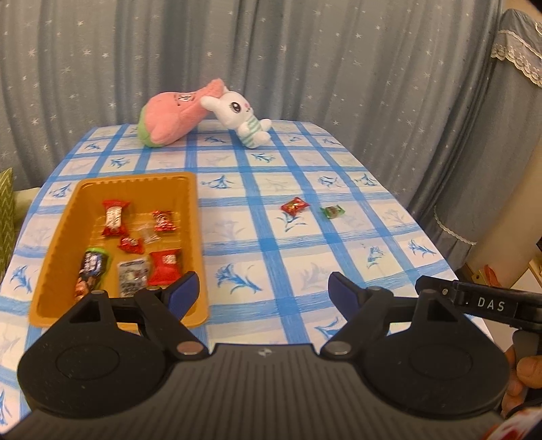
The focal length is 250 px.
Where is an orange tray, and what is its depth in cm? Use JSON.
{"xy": [195, 217], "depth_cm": 33.3}
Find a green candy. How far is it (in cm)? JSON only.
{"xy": [333, 212], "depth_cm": 46.2}
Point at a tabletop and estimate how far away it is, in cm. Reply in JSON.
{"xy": [356, 237], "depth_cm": 43.6}
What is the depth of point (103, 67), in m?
0.587
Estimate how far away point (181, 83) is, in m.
0.782
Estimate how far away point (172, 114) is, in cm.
53.7
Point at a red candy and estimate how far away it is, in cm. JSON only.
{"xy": [294, 205], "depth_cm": 46.0}
